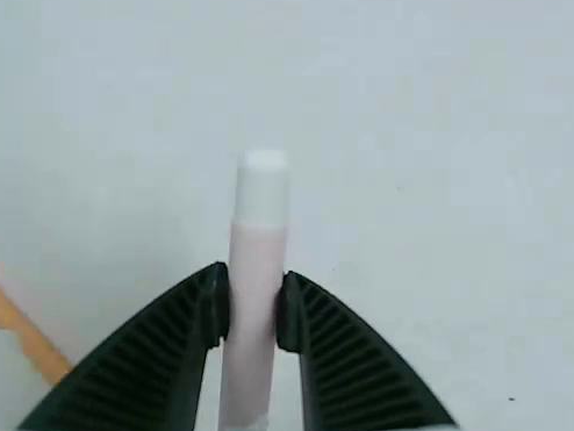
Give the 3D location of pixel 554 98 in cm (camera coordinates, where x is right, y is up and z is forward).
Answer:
(10.8, 4.8, 21.6)

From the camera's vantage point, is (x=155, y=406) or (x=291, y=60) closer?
(x=155, y=406)

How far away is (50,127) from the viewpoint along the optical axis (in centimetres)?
24.3

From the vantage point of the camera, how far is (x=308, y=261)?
0.232 meters

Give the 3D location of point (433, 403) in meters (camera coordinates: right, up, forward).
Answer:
(0.026, -0.033, 0.092)

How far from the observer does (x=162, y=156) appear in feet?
0.782

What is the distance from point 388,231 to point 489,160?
1.99 inches

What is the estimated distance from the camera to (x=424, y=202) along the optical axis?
22.5 cm

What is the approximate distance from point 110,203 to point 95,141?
30 mm

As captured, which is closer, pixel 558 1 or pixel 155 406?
pixel 155 406

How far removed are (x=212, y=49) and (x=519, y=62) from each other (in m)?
0.130

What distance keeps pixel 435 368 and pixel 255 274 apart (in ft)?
0.408

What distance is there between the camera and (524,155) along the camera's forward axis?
218 mm

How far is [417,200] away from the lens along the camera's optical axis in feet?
0.738

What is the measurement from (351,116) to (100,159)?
116 mm

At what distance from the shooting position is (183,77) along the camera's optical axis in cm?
23.7

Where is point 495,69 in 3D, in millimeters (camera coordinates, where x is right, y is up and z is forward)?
(86, 60, 219)

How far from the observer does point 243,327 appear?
0.138 meters

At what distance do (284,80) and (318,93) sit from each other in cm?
1.7

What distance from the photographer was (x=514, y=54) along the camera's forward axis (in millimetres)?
218

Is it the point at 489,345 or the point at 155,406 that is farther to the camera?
the point at 489,345
